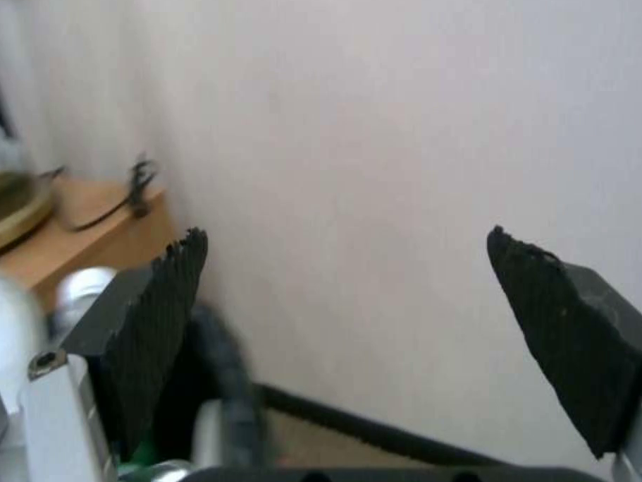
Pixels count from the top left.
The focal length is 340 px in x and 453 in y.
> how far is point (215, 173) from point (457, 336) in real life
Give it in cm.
46.4 centimetres
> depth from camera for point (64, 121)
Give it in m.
0.696 metres
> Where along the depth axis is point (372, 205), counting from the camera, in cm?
52.6 centimetres
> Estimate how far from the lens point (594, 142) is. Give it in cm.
39.3 centimetres
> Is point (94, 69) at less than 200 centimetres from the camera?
yes
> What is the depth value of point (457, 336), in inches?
22.3 inches
